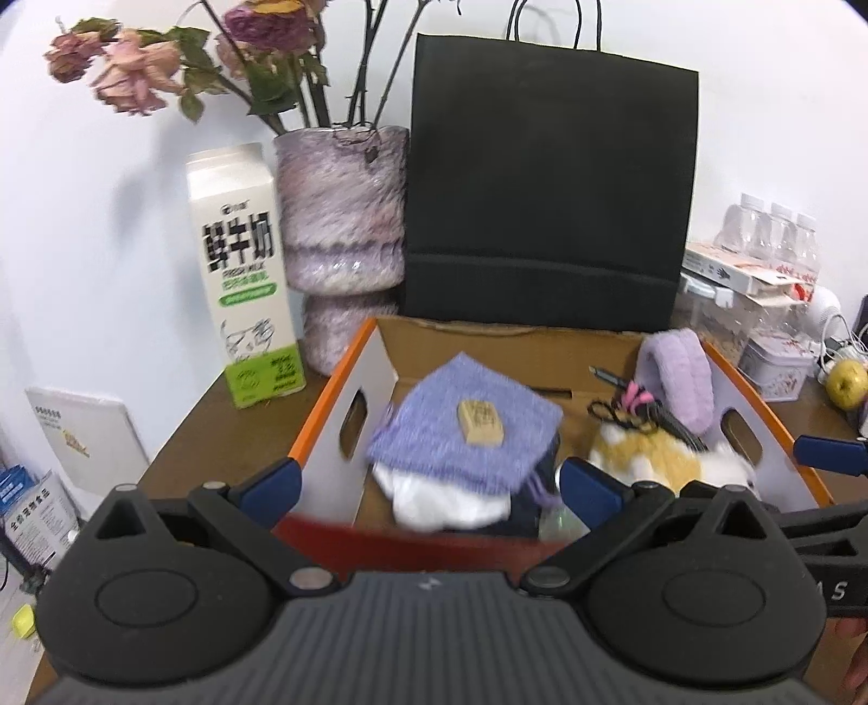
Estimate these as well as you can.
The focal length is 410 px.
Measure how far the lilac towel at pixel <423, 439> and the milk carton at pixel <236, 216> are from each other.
22.4cm
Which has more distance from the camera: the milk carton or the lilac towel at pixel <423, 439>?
the milk carton
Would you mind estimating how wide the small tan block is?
2.4cm
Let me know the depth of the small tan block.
23.3cm
